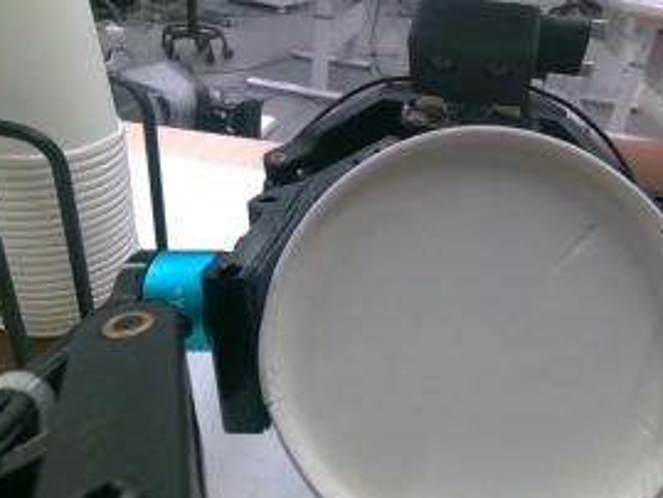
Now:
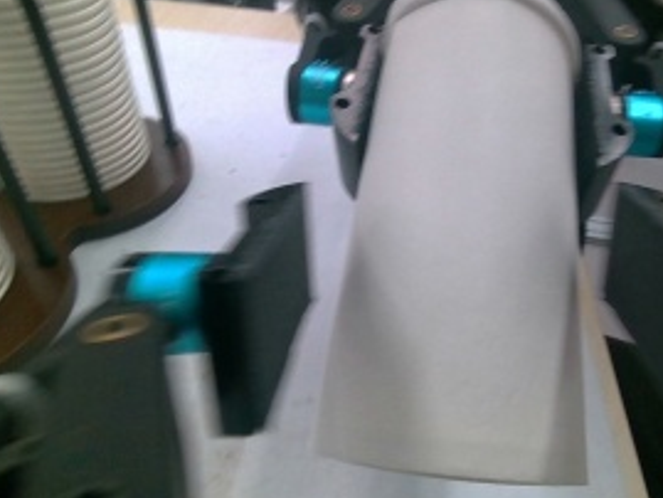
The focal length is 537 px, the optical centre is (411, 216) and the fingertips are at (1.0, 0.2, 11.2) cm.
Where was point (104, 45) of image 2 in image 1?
[116, 194]
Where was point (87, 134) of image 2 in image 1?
[90, 273]
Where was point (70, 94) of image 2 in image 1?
[81, 237]
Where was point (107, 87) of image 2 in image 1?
[114, 230]
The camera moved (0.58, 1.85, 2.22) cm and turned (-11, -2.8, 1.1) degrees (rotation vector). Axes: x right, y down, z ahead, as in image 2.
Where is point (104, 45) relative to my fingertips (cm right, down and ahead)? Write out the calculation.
Same point in image 1: (116, 194)
Lens distortion: small
Corrected for the turn = (116, 194) rotated by (11, 2.8, -1.1) degrees = (141, 96)
Disparity in y = 96 - 45 = 51 px
Pixels from centre = 96 - 216 = -120 px
Depth = (focal length * move down - pixels from centre * move ahead) / disparity = (537 * 1.85 - (-120) * 2.22) / 51 = (993.45 - (-266.4)) / 51 = 1259.85 / 51 = 24.7 cm
Right of the camera: about -14.3 cm
Down from the camera: about -8.0 cm
Offset = (right, down, depth) - fingertips = (-14.3, -8.0, 24.7) - (1.0, 0.2, 11.2) = (-15.3, -8.2, 13.5) cm
Would closing now pinch that exact spot? no
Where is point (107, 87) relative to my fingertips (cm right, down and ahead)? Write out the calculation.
Same point in image 1: (114, 230)
Lens distortion: small
Corrected for the turn = (114, 230) rotated by (11, 2.8, -1.1) degrees = (143, 132)
Disparity in y = 132 - 87 = 45 px
Pixels from centre = 132 - 216 = -84 px
Depth = (focal length * move down - pixels from centre * move ahead) / disparity = (537 * 1.85 - (-84) * 2.22) / 45 = (993.45 - (-186.48)) / 45 = 1179.93 / 45 = 26.2 cm
Right of the camera: about -15.0 cm
Down from the camera: about -6.4 cm
Offset = (right, down, depth) - fingertips = (-15.0, -6.4, 26.2) - (1.0, 0.2, 11.2) = (-16.0, -6.6, 15.0) cm
Would closing now pinch that exact spot? no
